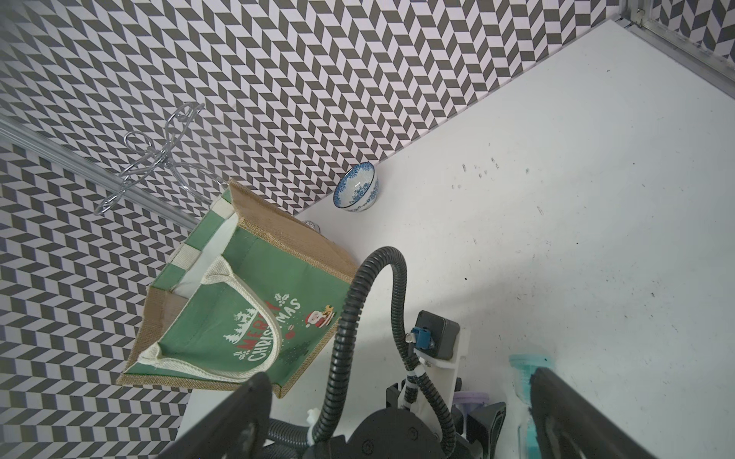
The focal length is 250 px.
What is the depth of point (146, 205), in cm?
73.2
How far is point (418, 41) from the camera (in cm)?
48.8
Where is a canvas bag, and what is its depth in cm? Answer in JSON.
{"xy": [256, 276], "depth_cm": 35.6}
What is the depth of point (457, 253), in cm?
40.1
